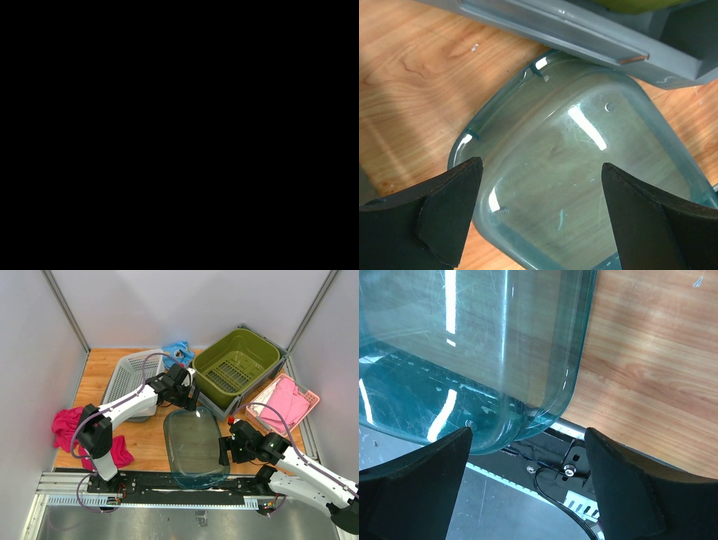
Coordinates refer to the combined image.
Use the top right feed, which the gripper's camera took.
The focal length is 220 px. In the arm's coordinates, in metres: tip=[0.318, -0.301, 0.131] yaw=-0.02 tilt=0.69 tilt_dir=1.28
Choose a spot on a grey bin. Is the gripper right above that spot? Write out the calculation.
Grey bin: at (583, 28)
Going straight down, the gripper lands at: (521, 132)
Error right in the image ≈ 0.036 m
Error up in the image ≈ 0.095 m
Image right, in the arm's axes = (cos(yaw), sin(yaw)) = (cos(-0.02), sin(-0.02)) = (1.000, -0.020)
Image up, in the arm's axes = (-sin(yaw), cos(yaw)) = (0.020, 1.000)
Move = error right · image right + error up · image up = 0.036 · (1.000, -0.020) + 0.095 · (0.020, 1.000) = (0.038, 0.094) m
Target = tip + move = (0.318, -0.301) + (0.038, 0.094) = (0.356, -0.207) m
Distance to move = √(0.038² + 0.094²) = 0.101 m
Lined up (within 0.02 m)? 0.101 ≥ 0.02, so no
